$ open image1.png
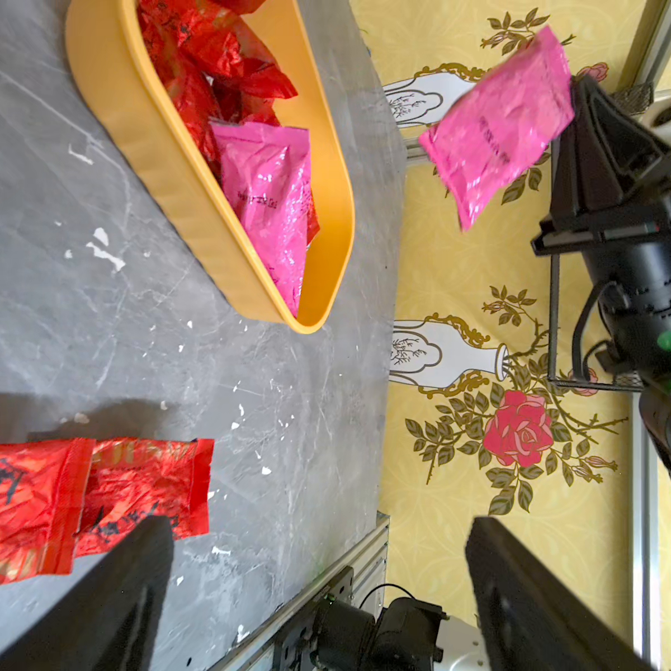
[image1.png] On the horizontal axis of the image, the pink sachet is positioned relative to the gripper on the right.
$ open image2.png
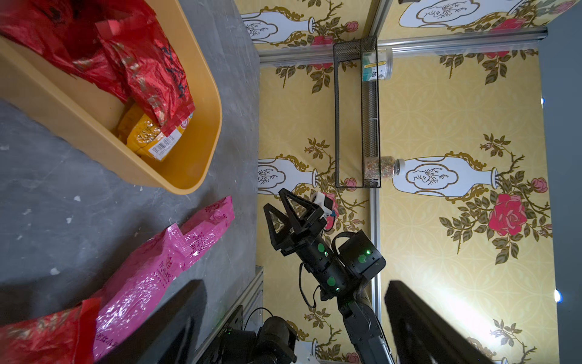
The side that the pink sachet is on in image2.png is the left.
